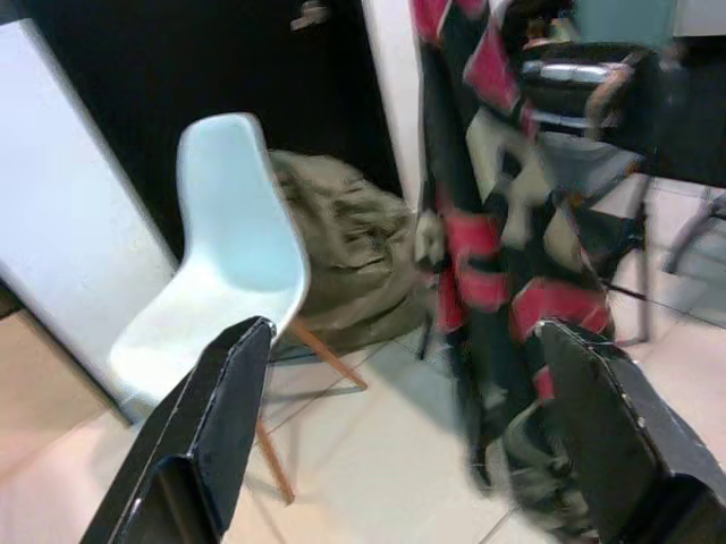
- camera range to pixel (49, 76): 95 centimeters
- more distant of pixel (23, 34) / pixel (228, 360): pixel (23, 34)
- farther of pixel (300, 470) and pixel (602, 417): pixel (300, 470)
- pixel (234, 355) camera depth: 8 centimeters
- sensor-to-pixel (116, 487) distance: 6 centimeters
- distance from pixel (49, 76) to pixel (23, 34): 8 centimeters
